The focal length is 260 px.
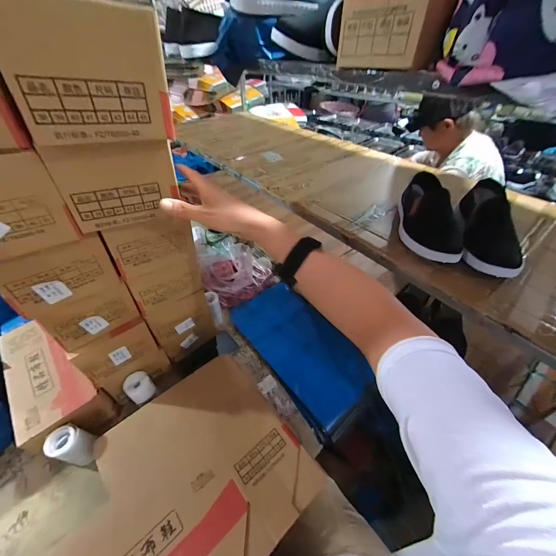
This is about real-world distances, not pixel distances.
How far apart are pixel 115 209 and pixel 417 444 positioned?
0.42 meters

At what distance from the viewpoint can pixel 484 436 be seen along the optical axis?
189 mm

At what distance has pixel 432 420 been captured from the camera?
0.21 meters

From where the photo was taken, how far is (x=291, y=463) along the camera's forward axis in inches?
18.93

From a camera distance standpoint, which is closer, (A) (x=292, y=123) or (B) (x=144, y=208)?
(B) (x=144, y=208)

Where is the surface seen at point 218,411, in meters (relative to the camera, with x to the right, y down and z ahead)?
(-0.126, 0.284, 0.546)

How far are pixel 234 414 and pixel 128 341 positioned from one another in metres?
0.26

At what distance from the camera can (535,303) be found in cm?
47.7

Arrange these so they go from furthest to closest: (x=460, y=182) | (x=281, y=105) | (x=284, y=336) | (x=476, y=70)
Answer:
(x=281, y=105) > (x=460, y=182) > (x=284, y=336) > (x=476, y=70)

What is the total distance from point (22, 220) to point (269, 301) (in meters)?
0.53

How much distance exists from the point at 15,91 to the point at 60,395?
530 millimetres

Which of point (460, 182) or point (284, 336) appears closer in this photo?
point (284, 336)

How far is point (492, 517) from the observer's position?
0.508 feet

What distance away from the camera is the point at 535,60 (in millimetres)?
251

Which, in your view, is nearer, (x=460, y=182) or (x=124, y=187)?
(x=124, y=187)

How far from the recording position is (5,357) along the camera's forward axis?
1.857 feet

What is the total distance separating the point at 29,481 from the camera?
0.50 meters

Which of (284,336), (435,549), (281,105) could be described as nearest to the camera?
(435,549)

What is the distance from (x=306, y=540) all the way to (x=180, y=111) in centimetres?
275.5

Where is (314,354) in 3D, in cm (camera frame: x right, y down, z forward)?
(9.4, 19.7, 66.5)

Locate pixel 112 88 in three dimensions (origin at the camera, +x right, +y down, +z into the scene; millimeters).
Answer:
(-158, -181, 246)

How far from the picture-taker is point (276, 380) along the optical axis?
66.8 cm

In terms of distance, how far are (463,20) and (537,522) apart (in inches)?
16.88
